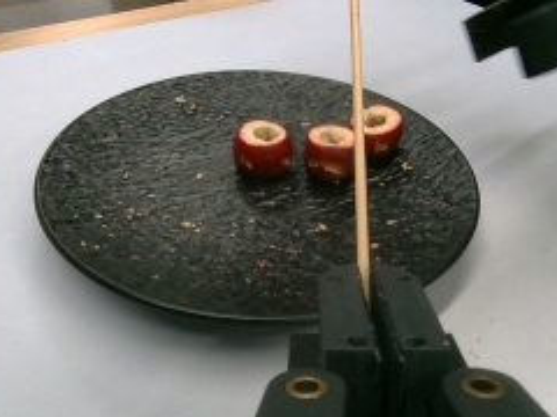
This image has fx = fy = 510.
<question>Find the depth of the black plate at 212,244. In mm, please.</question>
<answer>Maybe 221 mm.</answer>
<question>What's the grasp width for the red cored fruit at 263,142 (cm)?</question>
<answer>Looks like 2.8 cm.</answer>
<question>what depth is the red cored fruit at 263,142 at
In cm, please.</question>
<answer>25.1 cm, roughly.</answer>
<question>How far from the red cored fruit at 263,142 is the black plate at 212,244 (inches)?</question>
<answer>The distance is about 2.5 in.</answer>
